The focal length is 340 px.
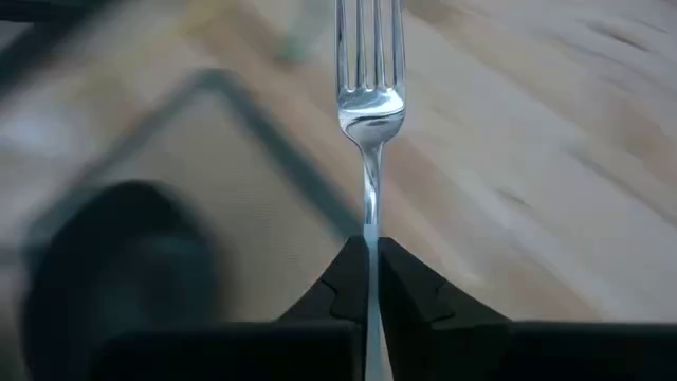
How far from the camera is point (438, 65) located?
0.299 metres

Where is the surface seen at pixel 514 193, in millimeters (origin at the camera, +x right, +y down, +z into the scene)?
(125, 0, 245)

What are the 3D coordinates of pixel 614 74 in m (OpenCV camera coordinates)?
(0.207, -0.090, 0.257)

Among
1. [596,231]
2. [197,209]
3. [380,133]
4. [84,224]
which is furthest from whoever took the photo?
[197,209]

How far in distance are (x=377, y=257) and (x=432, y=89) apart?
0.777 feet

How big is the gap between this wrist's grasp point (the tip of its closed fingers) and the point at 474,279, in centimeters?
15.2

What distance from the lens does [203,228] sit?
0.987ft

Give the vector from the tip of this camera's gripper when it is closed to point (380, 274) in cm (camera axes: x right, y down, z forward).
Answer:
(0.0, 0.3, -2.0)

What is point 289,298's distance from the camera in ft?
0.853

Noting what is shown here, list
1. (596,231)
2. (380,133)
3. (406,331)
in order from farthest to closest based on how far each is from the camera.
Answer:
(596,231)
(380,133)
(406,331)

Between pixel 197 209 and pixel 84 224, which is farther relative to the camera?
pixel 197 209

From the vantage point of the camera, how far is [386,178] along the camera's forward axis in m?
0.275

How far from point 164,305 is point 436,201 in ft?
0.741

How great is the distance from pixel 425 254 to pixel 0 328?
0.395 metres

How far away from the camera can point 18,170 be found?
393 millimetres

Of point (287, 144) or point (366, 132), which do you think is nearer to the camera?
point (366, 132)

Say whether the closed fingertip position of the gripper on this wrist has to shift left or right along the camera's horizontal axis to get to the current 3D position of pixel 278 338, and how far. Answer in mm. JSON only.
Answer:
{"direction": "left", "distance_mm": 17}

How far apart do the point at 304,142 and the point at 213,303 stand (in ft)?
0.505

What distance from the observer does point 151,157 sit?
0.347 metres

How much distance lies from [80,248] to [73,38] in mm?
356

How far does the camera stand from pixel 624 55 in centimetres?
25.9

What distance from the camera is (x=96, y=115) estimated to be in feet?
1.284

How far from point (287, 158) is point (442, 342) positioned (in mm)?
266

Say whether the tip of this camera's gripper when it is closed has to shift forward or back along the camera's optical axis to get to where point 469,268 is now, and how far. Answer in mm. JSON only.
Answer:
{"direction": "forward", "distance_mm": 127}

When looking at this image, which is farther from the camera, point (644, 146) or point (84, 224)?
point (84, 224)

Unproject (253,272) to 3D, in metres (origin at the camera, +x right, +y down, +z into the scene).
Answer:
(-0.070, 0.064, 0.275)

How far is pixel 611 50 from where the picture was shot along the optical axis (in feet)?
0.866
